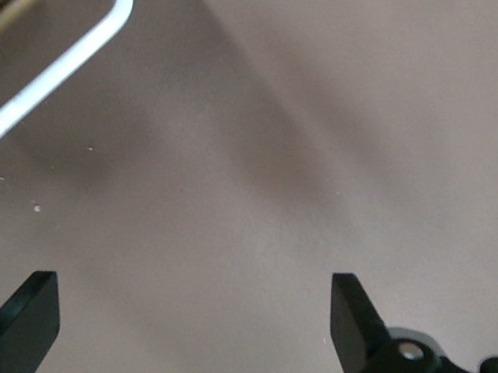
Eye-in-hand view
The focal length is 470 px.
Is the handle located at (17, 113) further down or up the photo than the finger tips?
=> up
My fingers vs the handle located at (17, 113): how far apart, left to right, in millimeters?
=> 130 millimeters left
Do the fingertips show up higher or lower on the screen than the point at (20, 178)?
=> lower
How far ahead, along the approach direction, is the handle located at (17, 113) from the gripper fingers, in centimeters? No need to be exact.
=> 16 centimeters
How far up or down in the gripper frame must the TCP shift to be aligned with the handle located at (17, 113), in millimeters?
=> 56 millimeters up
